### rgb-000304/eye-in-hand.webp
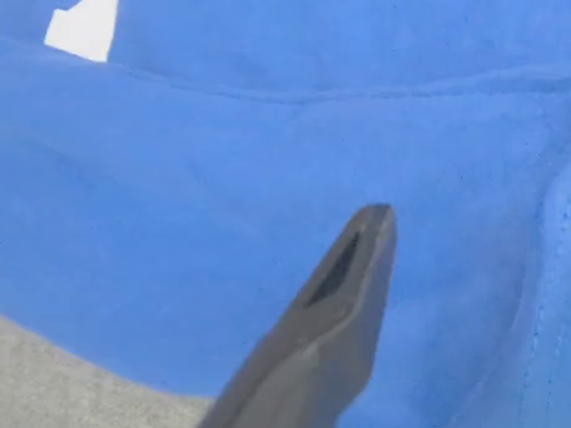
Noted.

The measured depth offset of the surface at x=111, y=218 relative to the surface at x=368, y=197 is 5 cm.
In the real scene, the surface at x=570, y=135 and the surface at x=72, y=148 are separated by 14 cm, point to point.
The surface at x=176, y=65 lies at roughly 19 cm from the camera.
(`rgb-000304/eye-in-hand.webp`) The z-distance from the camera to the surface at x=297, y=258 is 16 cm.
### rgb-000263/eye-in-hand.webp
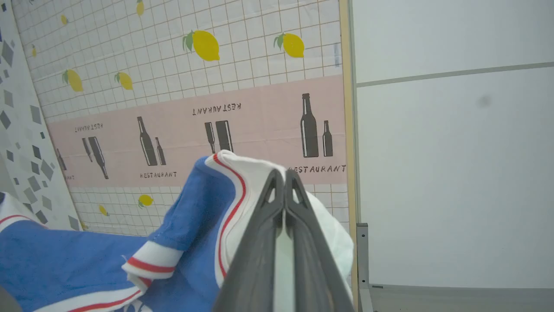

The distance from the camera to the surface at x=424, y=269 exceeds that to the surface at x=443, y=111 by 15 cm.
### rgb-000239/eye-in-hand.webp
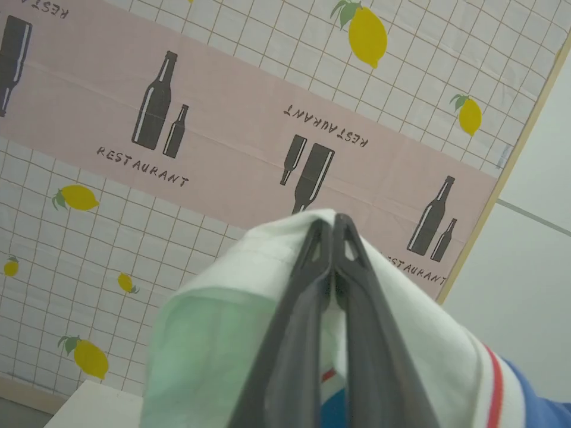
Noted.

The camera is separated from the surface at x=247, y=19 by 52 cm.
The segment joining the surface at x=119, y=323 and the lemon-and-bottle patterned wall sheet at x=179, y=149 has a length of 41 cm.
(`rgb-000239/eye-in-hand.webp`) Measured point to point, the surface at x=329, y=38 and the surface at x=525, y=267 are 89 cm apart.
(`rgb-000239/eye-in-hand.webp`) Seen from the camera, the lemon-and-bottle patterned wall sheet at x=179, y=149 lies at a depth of 58 cm.
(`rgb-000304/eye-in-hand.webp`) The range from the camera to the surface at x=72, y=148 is 20 cm.
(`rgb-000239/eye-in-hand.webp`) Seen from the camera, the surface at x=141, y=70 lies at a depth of 54 cm.
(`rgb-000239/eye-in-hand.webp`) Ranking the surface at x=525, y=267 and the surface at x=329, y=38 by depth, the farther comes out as the surface at x=525, y=267.
